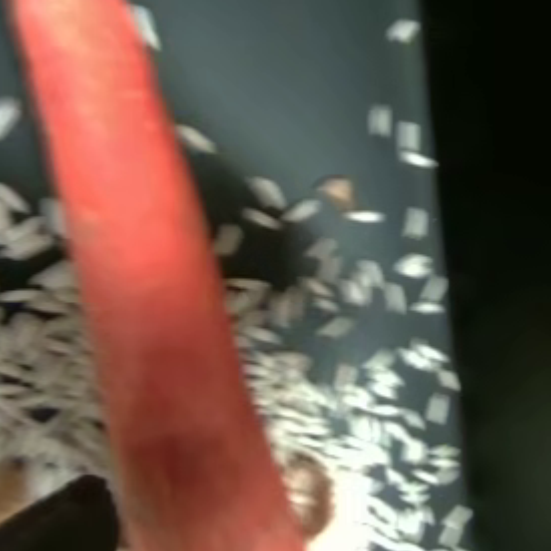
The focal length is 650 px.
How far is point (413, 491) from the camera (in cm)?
15.9
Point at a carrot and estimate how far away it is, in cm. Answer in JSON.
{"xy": [209, 519], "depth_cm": 10.6}
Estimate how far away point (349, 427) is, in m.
0.145
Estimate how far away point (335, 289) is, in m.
0.135
